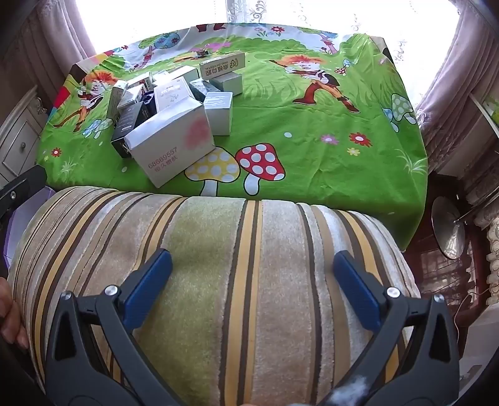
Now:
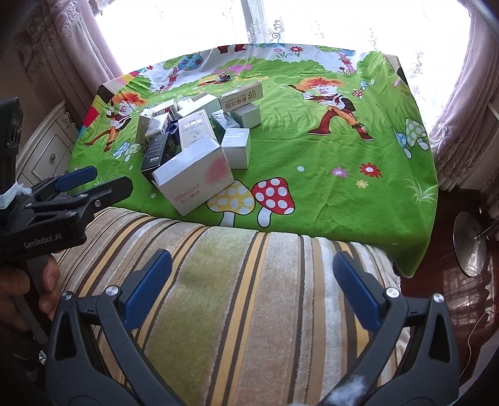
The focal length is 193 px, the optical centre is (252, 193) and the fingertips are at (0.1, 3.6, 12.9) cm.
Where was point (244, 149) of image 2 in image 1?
[227, 113]
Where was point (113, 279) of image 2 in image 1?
[79, 267]
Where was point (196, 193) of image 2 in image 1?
[172, 159]
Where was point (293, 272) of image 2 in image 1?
[300, 243]
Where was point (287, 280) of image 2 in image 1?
[294, 254]
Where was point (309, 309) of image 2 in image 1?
[324, 287]
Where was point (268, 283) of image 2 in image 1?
[273, 259]
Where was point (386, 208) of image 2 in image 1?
[380, 176]
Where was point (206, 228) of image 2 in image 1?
[186, 198]
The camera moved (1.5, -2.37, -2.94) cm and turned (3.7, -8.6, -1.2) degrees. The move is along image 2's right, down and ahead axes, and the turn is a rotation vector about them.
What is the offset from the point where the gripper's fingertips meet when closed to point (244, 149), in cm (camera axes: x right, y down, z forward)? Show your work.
Match in image 1: (227, 113)
Lens distortion: too large to triangulate
Depth ≈ 24.6 cm
Right of the camera = (x − centre x) × depth / focal length = (244 − 252) × 24.6 / 193 = -1.0 cm
Down from the camera = (y − centre y) × depth / focal length = (149 − 193) × 24.6 / 193 = -5.6 cm
From the fingertips = (right, down, depth) − fingertips = (-1.0, -5.6, 24.6) − (0.1, 3.6, 12.9) = (-1.1, -9.2, 11.7) cm
Between the fingers? no
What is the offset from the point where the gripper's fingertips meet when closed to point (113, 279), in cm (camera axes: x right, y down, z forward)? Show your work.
Match in image 1: (79, 267)
Lens distortion: too large to triangulate
Depth ≈ 13.3 cm
Right of the camera ≈ -13.1 cm
Down from the camera ≈ 8.1 cm
From the fingertips = (right, down, depth) − fingertips = (-13.1, 8.1, 13.3) − (0.1, 3.6, 12.9) = (-13.2, 4.5, 0.4) cm
Between the fingers? no
